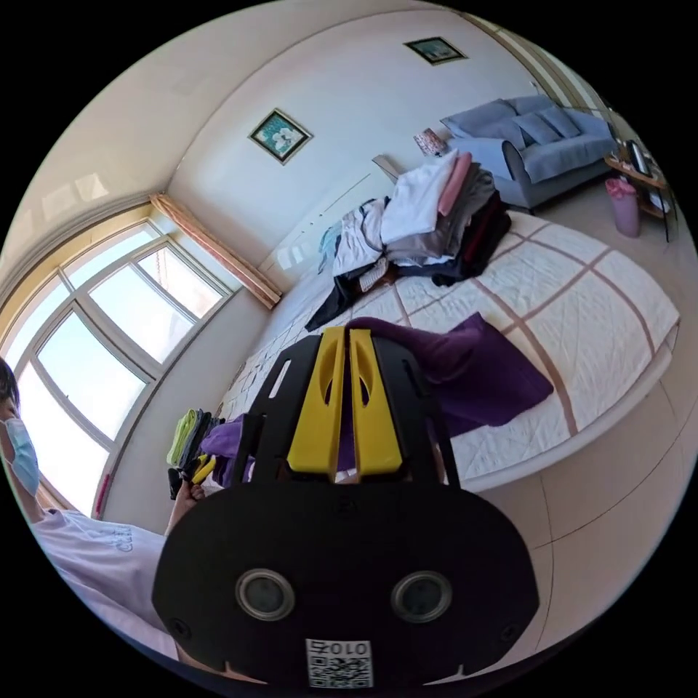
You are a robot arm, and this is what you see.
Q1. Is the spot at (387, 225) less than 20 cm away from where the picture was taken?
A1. no

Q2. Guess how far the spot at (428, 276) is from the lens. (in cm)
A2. Approximately 46.3 cm.

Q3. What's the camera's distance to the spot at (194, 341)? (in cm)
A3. Roughly 133.0 cm from the viewpoint.

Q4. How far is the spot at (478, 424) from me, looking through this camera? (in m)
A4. The spot at (478, 424) sits about 0.214 m away.

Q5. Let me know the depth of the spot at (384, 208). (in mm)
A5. Approximately 510 mm.

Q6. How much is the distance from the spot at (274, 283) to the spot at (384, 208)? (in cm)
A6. Somewhere around 194.5 cm.

